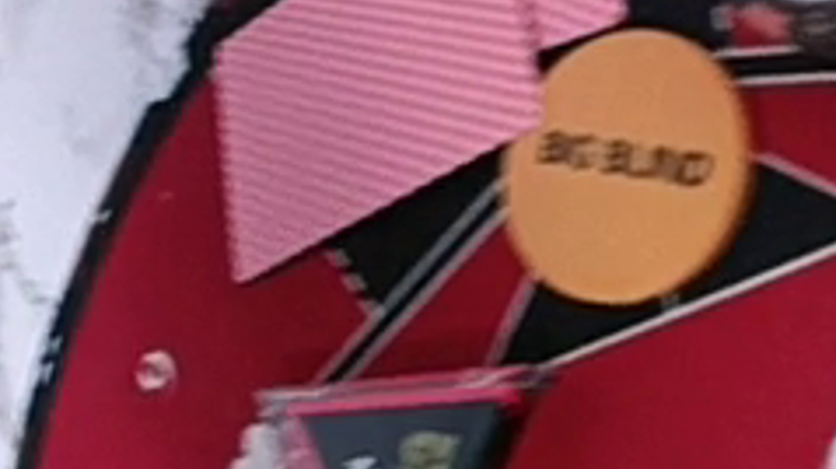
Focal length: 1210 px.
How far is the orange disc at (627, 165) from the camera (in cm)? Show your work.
Real size ≈ 4.8 cm
Edge pixels: (627, 33), (627, 302)
Apparent size = 302 - 33 = 269 px
Distance = focal length · real size / apparent size = 1210 · 4.8 / 269 = 21.6 cm
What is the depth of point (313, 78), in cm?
26.6
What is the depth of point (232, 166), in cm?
27.9
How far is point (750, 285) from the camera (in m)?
0.193
